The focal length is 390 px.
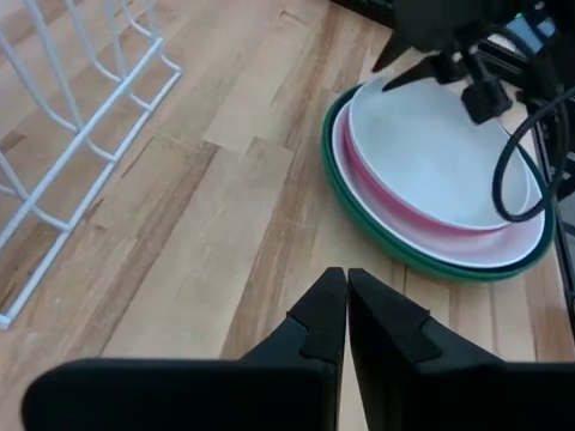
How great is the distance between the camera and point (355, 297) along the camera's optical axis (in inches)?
3.42

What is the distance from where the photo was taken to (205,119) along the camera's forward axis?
389 millimetres

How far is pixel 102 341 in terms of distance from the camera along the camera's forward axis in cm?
25.3

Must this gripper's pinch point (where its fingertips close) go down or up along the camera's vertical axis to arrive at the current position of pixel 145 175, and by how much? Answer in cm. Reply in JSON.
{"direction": "up", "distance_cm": 5.4}

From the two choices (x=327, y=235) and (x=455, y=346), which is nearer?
(x=455, y=346)

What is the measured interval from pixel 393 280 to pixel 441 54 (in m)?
0.203

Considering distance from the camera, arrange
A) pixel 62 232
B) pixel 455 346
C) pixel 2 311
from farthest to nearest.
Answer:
1. pixel 62 232
2. pixel 2 311
3. pixel 455 346

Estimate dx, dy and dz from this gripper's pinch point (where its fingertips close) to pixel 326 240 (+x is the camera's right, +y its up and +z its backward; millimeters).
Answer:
(19, -2, -237)

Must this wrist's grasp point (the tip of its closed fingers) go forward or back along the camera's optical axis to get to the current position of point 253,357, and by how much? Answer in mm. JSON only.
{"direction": "back", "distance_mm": 48}

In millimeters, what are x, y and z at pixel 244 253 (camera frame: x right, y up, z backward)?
(-34, -31, -316)

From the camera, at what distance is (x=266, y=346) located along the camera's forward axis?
0.209 feet

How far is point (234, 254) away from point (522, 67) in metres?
0.589

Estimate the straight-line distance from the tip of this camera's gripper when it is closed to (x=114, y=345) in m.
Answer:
0.203

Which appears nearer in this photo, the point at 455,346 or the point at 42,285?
the point at 455,346

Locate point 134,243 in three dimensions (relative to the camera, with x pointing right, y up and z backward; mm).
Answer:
(-114, -21, -297)

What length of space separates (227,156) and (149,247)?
0.384 feet

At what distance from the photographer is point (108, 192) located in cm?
31.5

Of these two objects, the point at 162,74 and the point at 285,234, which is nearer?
the point at 285,234

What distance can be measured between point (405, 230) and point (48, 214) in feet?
0.900

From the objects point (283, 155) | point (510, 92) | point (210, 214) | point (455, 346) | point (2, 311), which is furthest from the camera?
point (510, 92)

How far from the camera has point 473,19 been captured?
0.277 meters

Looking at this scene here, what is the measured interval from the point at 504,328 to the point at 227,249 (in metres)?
0.260

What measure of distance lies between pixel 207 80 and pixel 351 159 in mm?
184

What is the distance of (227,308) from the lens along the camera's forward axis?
0.940ft

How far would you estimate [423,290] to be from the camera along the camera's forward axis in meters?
0.342

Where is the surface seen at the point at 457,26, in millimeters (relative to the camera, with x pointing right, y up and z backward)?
(125, 139, -278)

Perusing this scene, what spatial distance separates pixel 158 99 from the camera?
383 mm
